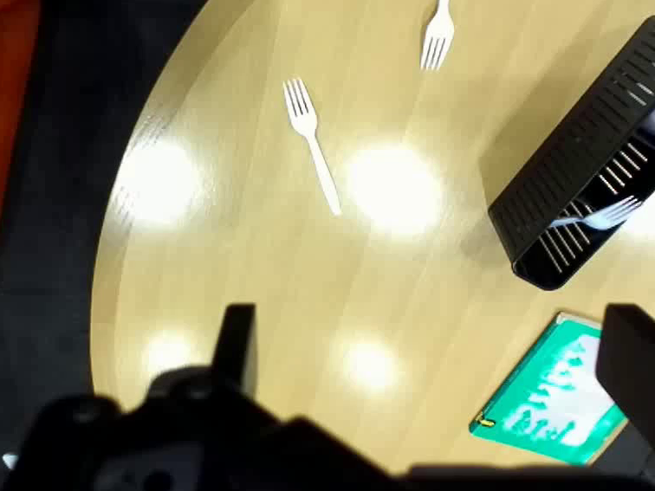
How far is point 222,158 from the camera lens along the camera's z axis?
66.9 centimetres

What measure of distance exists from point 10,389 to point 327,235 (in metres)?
1.12

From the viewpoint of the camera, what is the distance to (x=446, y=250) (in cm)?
75.5

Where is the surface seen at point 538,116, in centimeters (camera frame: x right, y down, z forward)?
(21.9, -13.4, 67.2)

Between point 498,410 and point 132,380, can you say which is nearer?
point 132,380

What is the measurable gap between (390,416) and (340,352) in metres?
0.14

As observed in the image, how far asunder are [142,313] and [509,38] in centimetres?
51.1

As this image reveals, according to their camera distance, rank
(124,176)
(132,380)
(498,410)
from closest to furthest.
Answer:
1. (124,176)
2. (132,380)
3. (498,410)

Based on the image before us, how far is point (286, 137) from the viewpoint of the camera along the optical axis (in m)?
0.66

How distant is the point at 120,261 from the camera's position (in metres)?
0.73

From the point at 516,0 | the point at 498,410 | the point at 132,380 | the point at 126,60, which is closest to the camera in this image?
the point at 516,0

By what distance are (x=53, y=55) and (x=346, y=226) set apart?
67.6cm

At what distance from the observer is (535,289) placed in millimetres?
796

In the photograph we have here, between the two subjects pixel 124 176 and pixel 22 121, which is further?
pixel 22 121

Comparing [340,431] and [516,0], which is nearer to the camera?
[516,0]

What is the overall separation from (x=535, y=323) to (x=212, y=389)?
769 millimetres

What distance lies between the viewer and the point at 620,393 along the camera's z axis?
0.15m

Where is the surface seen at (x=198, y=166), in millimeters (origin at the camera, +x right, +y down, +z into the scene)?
(-137, -84, 673)

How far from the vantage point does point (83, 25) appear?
3.470 ft

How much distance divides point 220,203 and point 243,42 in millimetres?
177

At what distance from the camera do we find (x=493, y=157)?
0.69m

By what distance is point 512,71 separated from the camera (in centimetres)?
64.4

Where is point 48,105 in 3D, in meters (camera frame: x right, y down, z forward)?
(-0.498, -0.250, 1.123)
